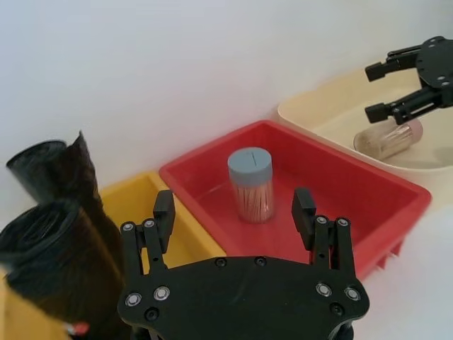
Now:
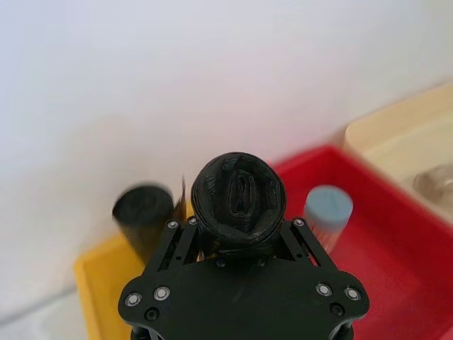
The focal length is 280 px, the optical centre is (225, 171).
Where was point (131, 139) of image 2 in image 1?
[42, 112]
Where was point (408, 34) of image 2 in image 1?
[316, 10]
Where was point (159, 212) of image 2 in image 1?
[49, 156]
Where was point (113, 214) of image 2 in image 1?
[7, 165]
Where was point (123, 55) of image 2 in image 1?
[15, 27]
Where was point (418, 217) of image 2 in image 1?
[341, 162]
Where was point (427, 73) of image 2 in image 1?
[353, 48]
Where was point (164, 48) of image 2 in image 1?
[55, 21]
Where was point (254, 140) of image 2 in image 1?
[177, 114]
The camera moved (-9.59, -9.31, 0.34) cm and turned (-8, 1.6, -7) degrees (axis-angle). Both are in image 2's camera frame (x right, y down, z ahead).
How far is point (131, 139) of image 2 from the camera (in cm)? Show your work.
In image 1: (42, 112)
Lens distortion: small
Without the rotation = (42, 112) rotated by (8, -1.6, 7) degrees = (33, 44)
Parallax in x = 33 − 131 = -98 px
Pixels from centre = 33 − 225 = -192 px
Depth = (focal length × move right − pixels from centre × move ahead) / parallax = (280 × (-9.59) − (-192) × 0.34) / (-98) = (-2685.2 − (-65.28)) / (-98) = -2619.92 / (-98) = 26.7 cm
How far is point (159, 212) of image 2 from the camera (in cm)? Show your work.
In image 1: (49, 156)
Lens distortion: small
Without the rotation = (49, 156) rotated by (8, -1.6, 7) degrees = (39, 93)
Parallax in x = 39 − 159 = -120 px
Pixels from centre = 39 − 225 = -186 px
Depth = (focal length × move right − pixels from centre × move ahead) / parallax = (280 × (-9.59) − (-186) × 0.34) / (-120) = (-2685.2 − (-63.24)) / (-120) = -2621.96 / (-120) = 21.8 cm
